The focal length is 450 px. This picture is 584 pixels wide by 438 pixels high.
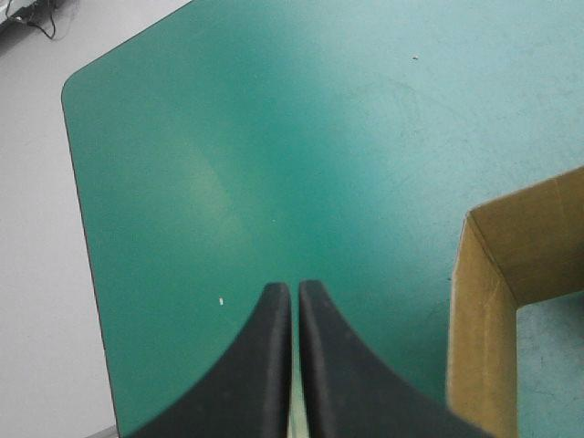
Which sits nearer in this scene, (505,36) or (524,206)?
(524,206)

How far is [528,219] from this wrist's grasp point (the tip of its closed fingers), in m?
0.237

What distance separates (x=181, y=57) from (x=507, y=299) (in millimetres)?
451

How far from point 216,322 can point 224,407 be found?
40.3 centimetres

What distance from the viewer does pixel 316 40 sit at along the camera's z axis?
0.502m

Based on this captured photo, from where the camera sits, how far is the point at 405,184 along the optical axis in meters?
0.423

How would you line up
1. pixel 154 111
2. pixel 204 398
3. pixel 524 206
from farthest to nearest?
pixel 154 111
pixel 524 206
pixel 204 398

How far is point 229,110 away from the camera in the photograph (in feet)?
1.698

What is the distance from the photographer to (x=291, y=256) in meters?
0.443

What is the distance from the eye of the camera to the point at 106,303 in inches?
19.92

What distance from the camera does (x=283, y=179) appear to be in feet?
1.539

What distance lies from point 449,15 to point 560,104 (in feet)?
0.458

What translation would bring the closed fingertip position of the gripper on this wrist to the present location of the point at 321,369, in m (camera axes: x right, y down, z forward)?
(0.004, -0.002, -0.043)

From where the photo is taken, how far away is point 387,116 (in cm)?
44.8

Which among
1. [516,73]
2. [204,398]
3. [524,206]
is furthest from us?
[516,73]

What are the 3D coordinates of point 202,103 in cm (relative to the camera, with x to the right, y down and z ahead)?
(-10.2, -11.0, 53.5)

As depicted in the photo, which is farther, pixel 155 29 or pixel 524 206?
pixel 155 29

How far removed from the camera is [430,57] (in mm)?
448

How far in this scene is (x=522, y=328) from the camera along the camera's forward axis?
0.361m

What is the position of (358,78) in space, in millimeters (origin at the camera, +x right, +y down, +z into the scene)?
(73, -124, 470)

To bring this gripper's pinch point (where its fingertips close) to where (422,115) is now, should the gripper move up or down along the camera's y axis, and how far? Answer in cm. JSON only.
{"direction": "up", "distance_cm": 11.0}

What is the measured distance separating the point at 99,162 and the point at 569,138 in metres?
0.507

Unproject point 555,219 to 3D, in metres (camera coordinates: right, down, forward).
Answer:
(0.174, 0.015, 0.297)

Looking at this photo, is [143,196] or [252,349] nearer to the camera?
[252,349]

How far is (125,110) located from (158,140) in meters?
0.072

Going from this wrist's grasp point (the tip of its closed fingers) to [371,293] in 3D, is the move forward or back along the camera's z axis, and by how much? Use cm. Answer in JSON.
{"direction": "forward", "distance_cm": 28.8}

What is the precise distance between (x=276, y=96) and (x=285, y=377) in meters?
0.434
